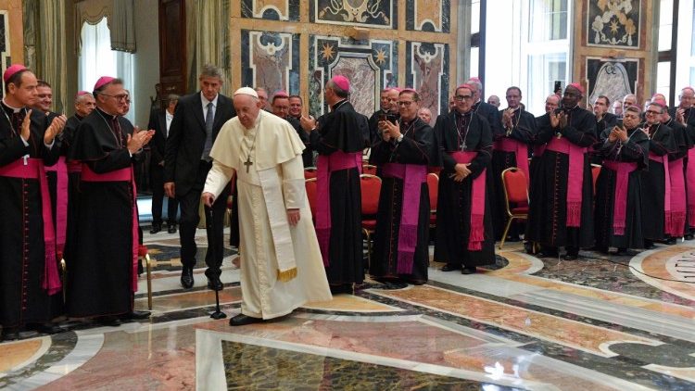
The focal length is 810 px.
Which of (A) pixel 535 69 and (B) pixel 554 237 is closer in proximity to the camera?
(B) pixel 554 237

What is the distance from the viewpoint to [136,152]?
17.5 feet

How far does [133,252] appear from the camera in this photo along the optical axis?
5355 millimetres

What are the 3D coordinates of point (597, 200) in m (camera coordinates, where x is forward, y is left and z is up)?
(8.68, -2.67, -0.05)

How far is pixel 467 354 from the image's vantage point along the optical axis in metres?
4.67

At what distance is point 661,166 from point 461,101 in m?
3.00

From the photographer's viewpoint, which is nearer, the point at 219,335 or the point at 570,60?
the point at 219,335

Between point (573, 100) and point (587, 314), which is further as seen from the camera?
point (573, 100)

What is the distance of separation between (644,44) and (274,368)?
11280 mm

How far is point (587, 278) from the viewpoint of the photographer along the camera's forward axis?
23.5ft

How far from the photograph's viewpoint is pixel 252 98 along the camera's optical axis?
5.34 meters

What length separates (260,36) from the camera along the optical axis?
10.5 m

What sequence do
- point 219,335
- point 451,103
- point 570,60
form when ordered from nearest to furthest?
point 219,335 < point 451,103 < point 570,60

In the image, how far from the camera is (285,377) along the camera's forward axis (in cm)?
421

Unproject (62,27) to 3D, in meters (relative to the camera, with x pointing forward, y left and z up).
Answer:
(9.85, 3.46, 2.04)

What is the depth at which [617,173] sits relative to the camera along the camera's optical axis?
8.49 meters

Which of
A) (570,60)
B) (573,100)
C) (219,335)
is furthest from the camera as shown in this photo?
(570,60)

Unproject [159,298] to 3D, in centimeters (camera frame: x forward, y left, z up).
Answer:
(616, 142, -78)

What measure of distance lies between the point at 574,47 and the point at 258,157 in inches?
359

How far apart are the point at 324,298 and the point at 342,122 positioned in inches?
53.0

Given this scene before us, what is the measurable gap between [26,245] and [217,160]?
131cm

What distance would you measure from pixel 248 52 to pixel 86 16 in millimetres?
6696

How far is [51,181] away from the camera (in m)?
5.68
